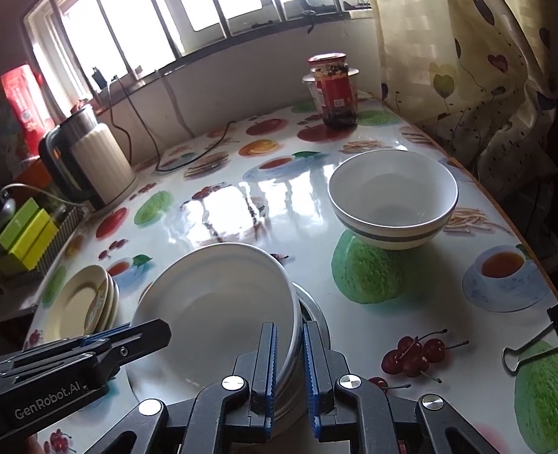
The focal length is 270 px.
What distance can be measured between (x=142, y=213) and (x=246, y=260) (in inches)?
14.51

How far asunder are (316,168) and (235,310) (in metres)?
0.26

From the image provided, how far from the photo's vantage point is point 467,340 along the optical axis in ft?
0.48

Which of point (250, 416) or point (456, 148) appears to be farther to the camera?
point (456, 148)

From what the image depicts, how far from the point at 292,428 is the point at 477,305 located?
0.17 m

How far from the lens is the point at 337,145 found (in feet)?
1.34

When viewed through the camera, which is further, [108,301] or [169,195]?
[169,195]

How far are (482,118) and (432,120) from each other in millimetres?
116

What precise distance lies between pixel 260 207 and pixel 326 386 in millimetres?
279

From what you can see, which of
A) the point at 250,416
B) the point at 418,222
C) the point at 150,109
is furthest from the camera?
the point at 150,109

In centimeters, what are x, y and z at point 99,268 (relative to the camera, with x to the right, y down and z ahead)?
(-23.7, 4.7, 29.5)

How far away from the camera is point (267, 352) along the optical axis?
90mm

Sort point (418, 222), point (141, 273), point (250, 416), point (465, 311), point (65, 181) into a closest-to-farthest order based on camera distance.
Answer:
point (250, 416) < point (465, 311) < point (418, 222) < point (141, 273) < point (65, 181)

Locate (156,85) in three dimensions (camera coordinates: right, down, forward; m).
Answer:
(-0.326, -0.388, 0.597)

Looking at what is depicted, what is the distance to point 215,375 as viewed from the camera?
0.467 ft

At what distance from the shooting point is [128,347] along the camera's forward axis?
0.12m

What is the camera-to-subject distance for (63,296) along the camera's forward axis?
0.29 m

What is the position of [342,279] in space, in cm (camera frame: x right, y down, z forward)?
(5.5, 4.4, 22.3)

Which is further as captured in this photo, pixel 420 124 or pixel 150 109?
pixel 150 109

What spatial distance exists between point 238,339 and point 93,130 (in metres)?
0.55

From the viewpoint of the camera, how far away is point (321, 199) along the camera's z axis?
31.4 cm

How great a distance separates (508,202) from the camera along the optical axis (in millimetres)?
449

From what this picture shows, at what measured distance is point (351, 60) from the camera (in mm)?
571
